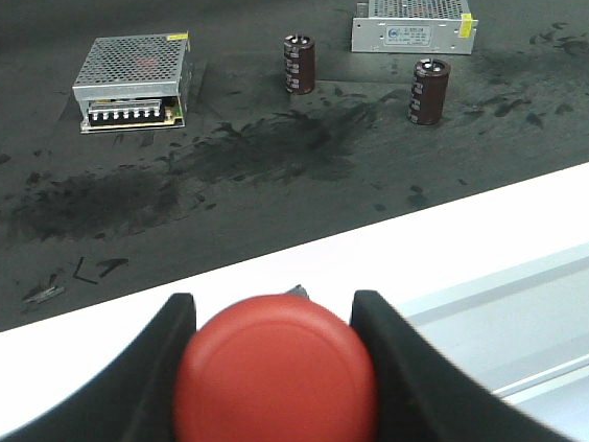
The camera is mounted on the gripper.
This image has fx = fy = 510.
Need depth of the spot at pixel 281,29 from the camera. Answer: 628 millimeters
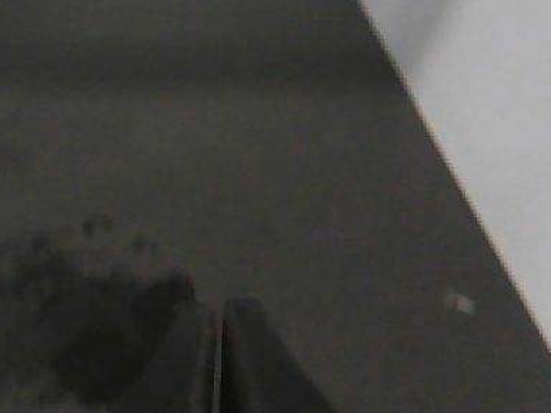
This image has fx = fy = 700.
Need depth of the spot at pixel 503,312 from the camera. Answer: 438 millimeters
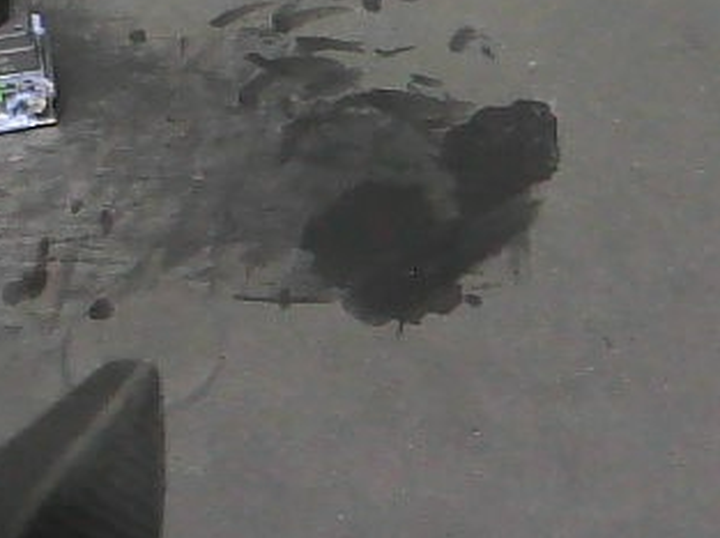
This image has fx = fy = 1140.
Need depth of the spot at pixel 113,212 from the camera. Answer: 360 millimeters
